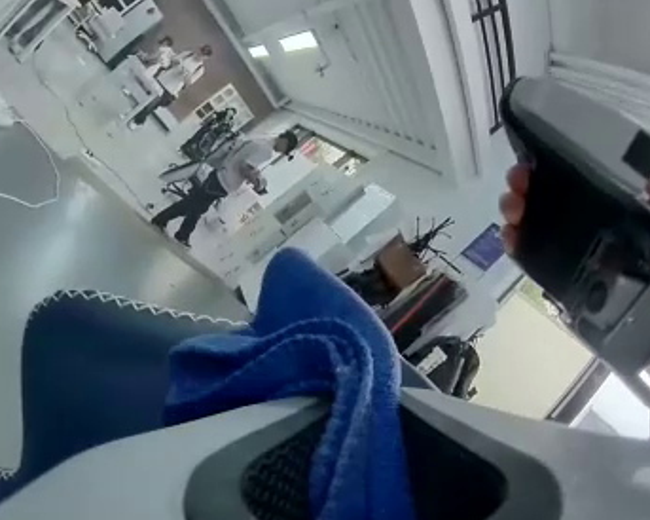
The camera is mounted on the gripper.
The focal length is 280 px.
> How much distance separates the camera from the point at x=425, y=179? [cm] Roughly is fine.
about 304 cm
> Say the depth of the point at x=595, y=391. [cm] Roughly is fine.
about 144 cm
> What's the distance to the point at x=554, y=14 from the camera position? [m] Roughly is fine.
about 2.16 m
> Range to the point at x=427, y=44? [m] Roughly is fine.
about 1.72 m
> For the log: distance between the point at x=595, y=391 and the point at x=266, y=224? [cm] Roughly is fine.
about 335 cm
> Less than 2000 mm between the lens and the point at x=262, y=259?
no
